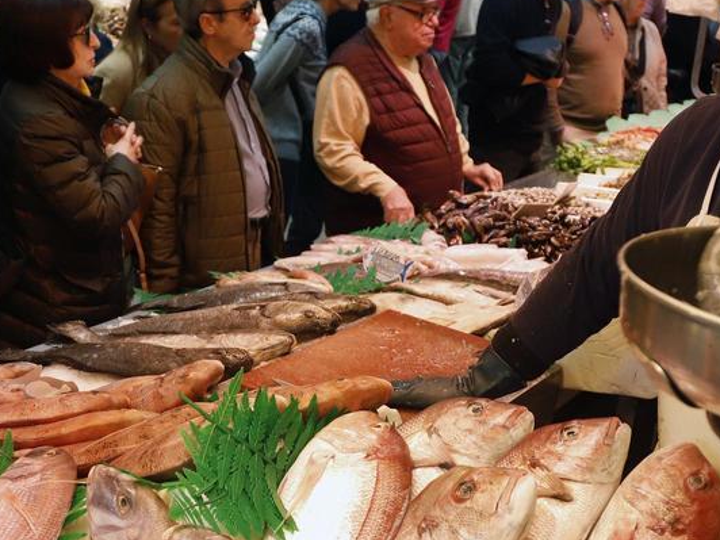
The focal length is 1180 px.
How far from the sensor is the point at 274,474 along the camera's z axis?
7.71ft

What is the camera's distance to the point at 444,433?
2.47 metres

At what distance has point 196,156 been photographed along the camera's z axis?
17.7 feet

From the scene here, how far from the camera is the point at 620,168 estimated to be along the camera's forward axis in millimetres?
6972

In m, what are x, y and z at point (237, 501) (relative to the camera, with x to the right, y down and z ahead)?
(-0.23, 0.44, 2.25)

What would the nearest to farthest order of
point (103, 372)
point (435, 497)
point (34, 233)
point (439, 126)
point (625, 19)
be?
point (435, 497) < point (103, 372) < point (34, 233) < point (439, 126) < point (625, 19)

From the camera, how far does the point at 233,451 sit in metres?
2.41

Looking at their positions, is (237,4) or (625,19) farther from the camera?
(625,19)

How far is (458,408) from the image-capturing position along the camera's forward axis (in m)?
2.50

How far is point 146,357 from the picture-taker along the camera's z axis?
3.40 metres

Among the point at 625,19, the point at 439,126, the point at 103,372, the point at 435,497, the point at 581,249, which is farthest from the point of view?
the point at 625,19

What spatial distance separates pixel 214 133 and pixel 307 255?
0.77m

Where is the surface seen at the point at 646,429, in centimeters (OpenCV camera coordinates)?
(79, 44, 331)

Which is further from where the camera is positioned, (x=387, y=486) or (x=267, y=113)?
(x=267, y=113)

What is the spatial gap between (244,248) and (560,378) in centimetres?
275

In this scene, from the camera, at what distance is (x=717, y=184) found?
275 cm

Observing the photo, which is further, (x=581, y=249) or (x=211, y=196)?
(x=211, y=196)

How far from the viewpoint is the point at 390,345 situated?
3.56 meters

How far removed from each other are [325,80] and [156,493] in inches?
159

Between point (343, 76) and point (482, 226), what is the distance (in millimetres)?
1182

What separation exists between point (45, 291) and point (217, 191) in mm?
979

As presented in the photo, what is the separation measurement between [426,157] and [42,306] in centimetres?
230

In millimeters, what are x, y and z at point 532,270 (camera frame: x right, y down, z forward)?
(677, -1, 4679)
